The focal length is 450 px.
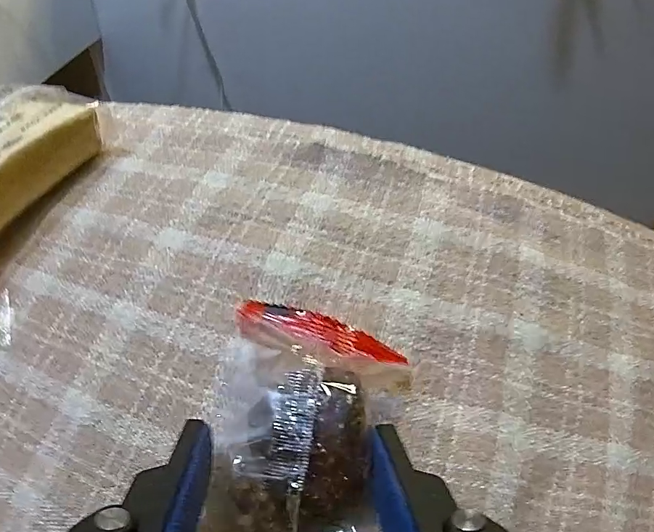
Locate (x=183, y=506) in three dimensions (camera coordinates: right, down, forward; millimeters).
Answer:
(-27, 45, 72)

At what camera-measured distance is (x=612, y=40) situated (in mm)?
430

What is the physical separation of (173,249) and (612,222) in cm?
21.1

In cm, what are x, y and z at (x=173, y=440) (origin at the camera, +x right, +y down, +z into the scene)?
(-4.8, 5.4, 12.6)

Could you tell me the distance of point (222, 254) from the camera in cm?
17.2

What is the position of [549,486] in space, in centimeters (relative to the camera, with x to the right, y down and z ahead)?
(7.4, 6.8, 11.9)

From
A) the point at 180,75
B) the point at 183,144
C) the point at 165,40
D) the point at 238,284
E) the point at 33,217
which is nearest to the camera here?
the point at 238,284

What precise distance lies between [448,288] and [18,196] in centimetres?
18.8

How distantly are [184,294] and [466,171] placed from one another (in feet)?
0.469

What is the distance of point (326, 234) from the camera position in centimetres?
17.9

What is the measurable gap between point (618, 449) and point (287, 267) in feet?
0.466

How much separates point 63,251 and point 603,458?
23.0 centimetres

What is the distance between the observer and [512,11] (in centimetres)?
46.1

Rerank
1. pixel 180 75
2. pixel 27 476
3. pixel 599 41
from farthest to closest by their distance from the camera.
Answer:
1. pixel 180 75
2. pixel 599 41
3. pixel 27 476

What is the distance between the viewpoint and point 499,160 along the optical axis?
632mm

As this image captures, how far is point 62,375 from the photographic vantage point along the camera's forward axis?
0.137m

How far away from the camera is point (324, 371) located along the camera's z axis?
0.111 meters

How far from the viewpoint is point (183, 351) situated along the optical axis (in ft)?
0.477

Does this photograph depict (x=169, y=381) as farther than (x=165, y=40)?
No

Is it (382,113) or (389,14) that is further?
(382,113)

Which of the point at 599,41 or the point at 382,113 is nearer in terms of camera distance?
the point at 599,41

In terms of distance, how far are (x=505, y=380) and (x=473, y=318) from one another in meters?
0.026

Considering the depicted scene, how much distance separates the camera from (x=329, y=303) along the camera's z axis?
0.159 m
